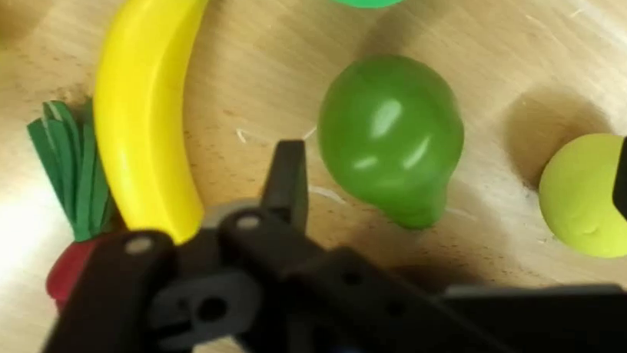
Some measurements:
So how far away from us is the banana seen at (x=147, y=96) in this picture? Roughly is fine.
approx. 24 cm

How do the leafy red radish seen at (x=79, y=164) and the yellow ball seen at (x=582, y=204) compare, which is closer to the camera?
the yellow ball

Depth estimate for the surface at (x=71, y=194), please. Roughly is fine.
approx. 28 cm

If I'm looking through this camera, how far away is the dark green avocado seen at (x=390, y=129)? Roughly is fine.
approx. 22 cm

